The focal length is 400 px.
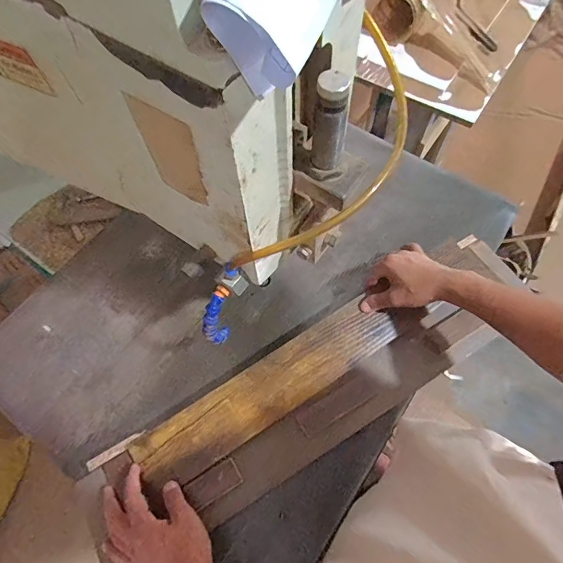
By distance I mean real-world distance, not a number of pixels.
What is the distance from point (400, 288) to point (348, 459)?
244 millimetres

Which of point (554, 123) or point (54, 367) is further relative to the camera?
point (554, 123)

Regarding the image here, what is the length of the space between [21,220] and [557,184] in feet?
6.551

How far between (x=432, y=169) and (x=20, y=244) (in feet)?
3.374

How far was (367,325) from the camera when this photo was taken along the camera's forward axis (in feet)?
1.898

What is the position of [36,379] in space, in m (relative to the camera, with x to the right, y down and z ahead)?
(-0.361, 0.145, 0.584)

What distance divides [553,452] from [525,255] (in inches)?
27.74

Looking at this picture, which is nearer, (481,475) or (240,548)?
(481,475)

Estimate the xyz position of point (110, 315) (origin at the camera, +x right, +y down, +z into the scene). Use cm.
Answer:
(-27.3, 5.5, 63.4)

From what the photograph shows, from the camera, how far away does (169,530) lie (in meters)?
0.446

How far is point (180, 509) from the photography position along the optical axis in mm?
462

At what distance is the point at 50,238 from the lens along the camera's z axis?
3.407ft

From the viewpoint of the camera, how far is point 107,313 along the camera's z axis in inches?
25.06

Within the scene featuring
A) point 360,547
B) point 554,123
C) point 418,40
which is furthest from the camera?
point 554,123

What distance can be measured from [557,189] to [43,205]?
1.956m

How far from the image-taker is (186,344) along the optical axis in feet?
2.026

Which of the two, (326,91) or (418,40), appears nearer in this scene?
(326,91)

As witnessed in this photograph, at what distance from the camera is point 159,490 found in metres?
0.487

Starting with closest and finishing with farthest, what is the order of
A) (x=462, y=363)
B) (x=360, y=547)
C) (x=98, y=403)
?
(x=360, y=547) < (x=98, y=403) < (x=462, y=363)

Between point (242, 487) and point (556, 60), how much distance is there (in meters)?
2.712

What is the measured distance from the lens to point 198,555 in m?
0.432

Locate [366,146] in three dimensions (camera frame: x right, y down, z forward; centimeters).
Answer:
(16.7, -26.6, 78.4)

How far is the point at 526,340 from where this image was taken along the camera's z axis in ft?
1.443
